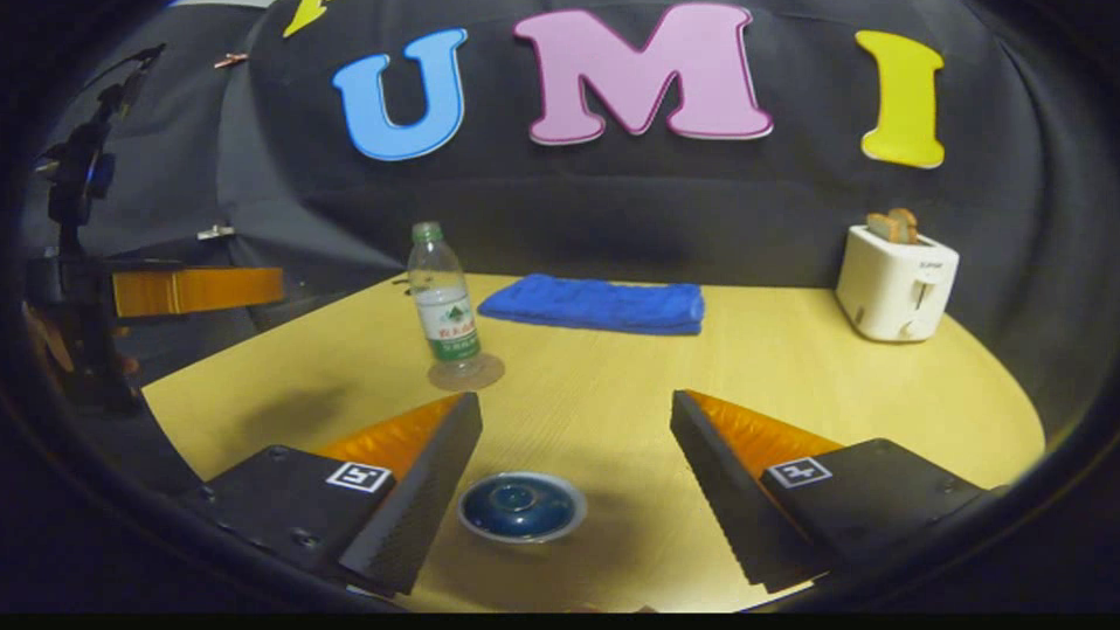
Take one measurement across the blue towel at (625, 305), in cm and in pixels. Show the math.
Actual span: about 36.0 cm
Endpoints: (488, 297), (703, 311)
Span in pixels = sqrt((703 - 488)^2 + (311 - 297)^2) = 215 px
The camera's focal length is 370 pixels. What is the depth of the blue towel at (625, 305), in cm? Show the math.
Depth = focal length * actual span / span in pixels = 370 * 36.0 / 215 = 62.0 cm
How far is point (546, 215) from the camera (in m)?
0.672
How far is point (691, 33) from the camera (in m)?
0.469
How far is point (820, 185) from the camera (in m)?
0.516
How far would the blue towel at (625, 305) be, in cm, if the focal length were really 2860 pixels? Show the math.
Depth = focal length * actual span / span in pixels = 2860 * 36.0 / 215 = 478.9 cm
